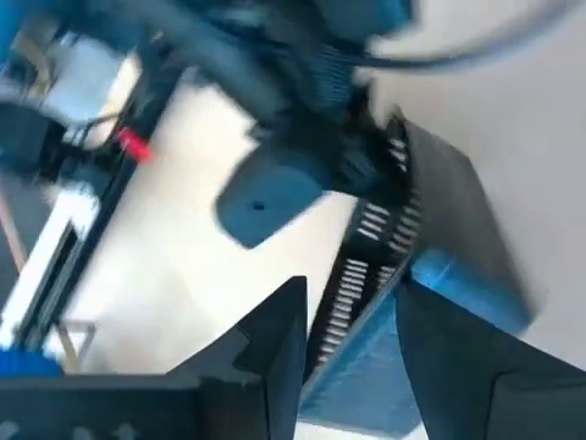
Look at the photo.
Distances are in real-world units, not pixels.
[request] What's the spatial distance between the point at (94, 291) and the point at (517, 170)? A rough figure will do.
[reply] Looks like 50 cm.
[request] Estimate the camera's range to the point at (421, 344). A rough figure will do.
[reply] Its depth is about 8 cm.
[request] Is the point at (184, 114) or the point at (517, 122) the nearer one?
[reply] The point at (517, 122).
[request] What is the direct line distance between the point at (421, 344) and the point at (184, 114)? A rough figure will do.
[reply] Just about 45 cm.
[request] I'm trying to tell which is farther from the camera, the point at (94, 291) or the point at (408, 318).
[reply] The point at (94, 291) sits farther back.
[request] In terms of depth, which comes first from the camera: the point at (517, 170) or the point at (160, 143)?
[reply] The point at (517, 170).
